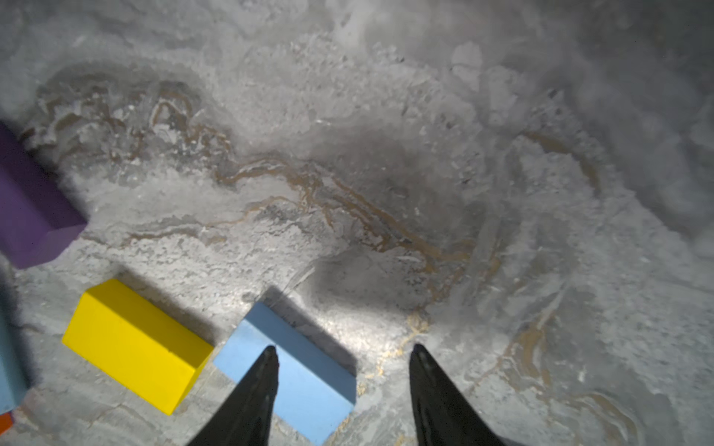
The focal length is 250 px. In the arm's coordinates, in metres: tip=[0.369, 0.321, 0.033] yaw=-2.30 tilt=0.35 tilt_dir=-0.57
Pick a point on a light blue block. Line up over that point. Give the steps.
Light blue block: at (305, 389)
Going straight down, the gripper lands at: (351, 326)
Gap right in the image ≈ -0.020 m
Gap up in the image ≈ -0.020 m
Image right, in the arm's axes = (cos(yaw), sin(yaw)) = (cos(-2.30), sin(-2.30)) = (-0.666, -0.746)
Image up, in the arm's axes = (-sin(yaw), cos(yaw)) = (0.746, -0.666)
Move = gap right × image right + gap up × image up = -0.020 × (-0.666, -0.746) + (-0.020) × (0.746, -0.666) = (-0.002, 0.028) m
Target = tip + move = (0.369, 0.321) + (-0.002, 0.028) = (0.367, 0.349) m
Distance to move = √((-0.002)² + 0.028²) = 0.028 m
Already lined up (within 0.02 m)? 0.028 ≥ 0.02, so no
